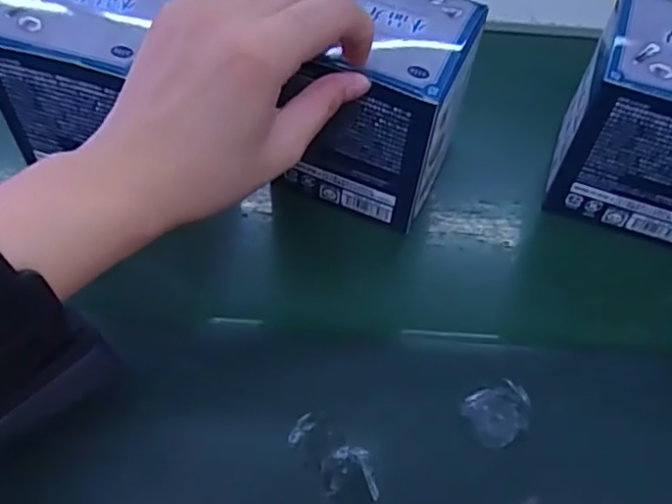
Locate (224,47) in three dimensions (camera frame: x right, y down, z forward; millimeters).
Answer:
(-37, -68, 214)

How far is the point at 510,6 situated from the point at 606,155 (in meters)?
0.19

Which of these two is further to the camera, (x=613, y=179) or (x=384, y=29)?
(x=613, y=179)

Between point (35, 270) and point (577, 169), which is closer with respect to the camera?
point (35, 270)

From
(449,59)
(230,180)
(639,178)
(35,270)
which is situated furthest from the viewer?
(639,178)

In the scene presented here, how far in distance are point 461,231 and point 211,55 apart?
179 mm

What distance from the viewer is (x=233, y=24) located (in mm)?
216

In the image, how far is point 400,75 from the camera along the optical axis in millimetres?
272

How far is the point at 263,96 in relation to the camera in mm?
218

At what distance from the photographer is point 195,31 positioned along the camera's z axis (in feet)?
0.72

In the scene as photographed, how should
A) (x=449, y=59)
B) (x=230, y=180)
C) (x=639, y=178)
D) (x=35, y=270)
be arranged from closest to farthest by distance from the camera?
(x=35, y=270), (x=230, y=180), (x=449, y=59), (x=639, y=178)

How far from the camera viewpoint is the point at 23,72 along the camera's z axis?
280mm

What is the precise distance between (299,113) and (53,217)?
97mm

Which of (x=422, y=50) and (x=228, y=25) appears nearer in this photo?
(x=228, y=25)

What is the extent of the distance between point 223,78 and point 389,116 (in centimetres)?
9.2

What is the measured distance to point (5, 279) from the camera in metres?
0.19

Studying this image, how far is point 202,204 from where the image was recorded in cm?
23.4

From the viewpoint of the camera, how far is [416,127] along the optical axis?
0.28m

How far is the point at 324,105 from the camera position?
10.21 inches

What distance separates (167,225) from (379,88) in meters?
0.11

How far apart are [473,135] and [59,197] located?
32.1 cm

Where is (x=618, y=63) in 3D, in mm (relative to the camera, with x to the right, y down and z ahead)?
(127, -85, 286)

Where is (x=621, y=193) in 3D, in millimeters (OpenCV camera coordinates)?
(145, -30, 325)
